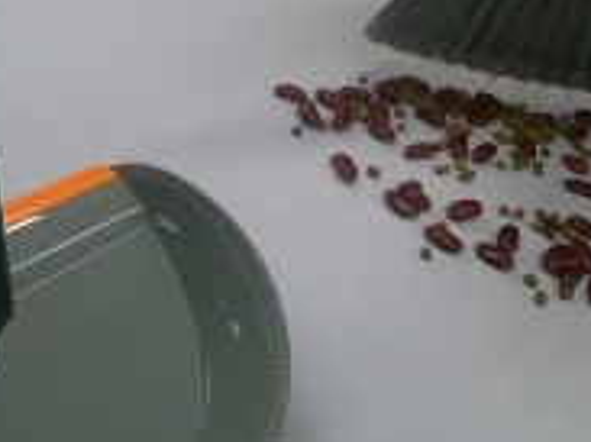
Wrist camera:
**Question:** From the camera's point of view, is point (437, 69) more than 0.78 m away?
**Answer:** No.

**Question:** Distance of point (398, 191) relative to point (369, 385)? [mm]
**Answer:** Close to 92 mm.

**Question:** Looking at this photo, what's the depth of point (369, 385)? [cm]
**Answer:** About 22.1 cm from the camera.

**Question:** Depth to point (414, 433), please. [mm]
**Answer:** Estimated at 211 mm.

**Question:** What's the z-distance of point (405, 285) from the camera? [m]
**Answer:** Point (405, 285) sits about 0.253 m away.

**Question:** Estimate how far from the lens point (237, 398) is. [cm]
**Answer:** About 19.5 cm from the camera.

